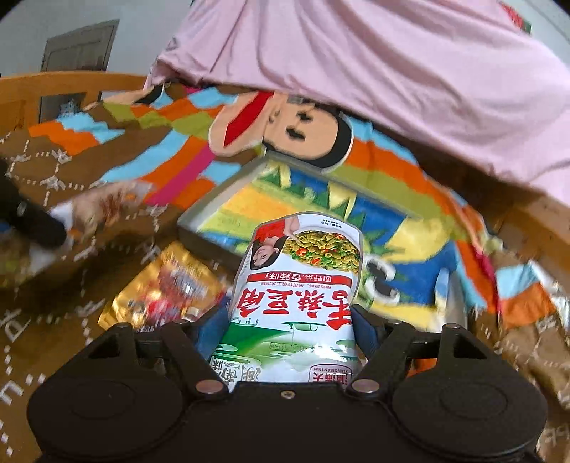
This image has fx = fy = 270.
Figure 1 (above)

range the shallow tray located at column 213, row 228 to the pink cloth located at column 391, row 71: 59 centimeters.
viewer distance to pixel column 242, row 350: 11 centimeters.
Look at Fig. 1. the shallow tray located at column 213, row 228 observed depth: 33 centimeters.
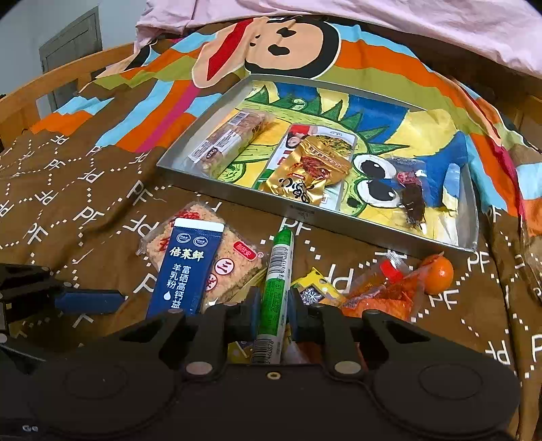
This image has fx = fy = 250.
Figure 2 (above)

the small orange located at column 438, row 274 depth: 17 centimeters.
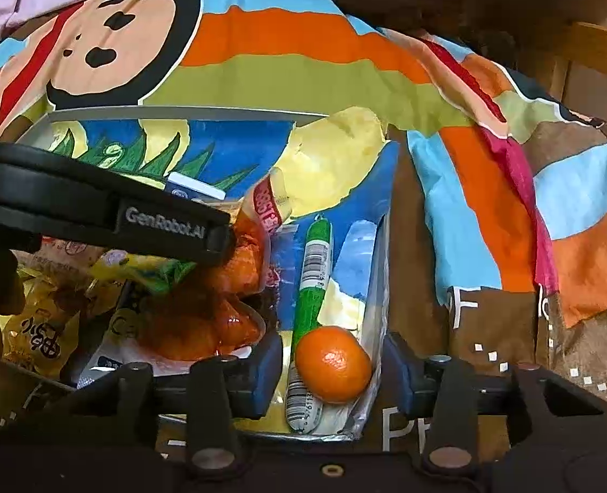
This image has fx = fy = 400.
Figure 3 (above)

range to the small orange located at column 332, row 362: 16 centimeters.
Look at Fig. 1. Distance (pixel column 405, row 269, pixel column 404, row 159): 30 centimeters.
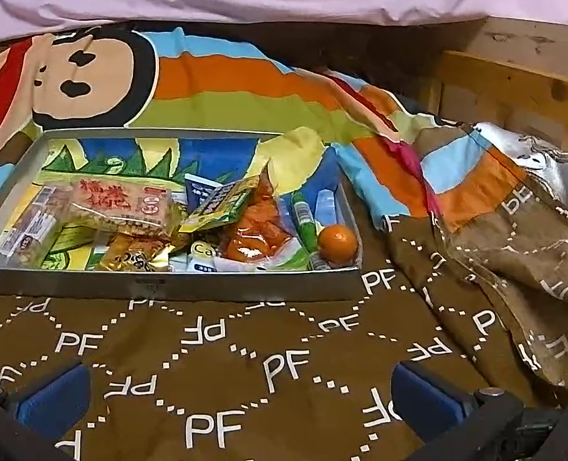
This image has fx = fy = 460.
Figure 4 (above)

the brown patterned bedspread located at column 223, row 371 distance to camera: 29 centimeters.
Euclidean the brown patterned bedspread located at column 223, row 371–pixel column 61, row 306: 16 centimeters.
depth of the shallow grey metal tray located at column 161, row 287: 36 centimeters.
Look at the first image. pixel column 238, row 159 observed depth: 42 centimeters.
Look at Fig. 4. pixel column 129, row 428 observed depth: 23 centimeters.
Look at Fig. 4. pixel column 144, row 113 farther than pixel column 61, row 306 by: 24 centimeters.
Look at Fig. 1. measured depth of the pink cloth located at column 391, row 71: 53 centimeters.
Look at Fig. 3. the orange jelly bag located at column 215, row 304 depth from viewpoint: 19 centimeters.
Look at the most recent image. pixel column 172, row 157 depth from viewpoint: 55 centimeters.
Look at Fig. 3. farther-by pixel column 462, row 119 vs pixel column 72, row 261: 13 centimeters.
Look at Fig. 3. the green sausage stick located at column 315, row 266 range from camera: 23 centimeters.
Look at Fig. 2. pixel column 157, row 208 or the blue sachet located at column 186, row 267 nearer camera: The blue sachet located at column 186, row 267.
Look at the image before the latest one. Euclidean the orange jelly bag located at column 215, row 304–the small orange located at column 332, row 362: 7 centimeters.
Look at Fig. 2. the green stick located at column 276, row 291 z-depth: 16 centimeters.
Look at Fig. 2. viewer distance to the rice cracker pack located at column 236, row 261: 20 centimeters.
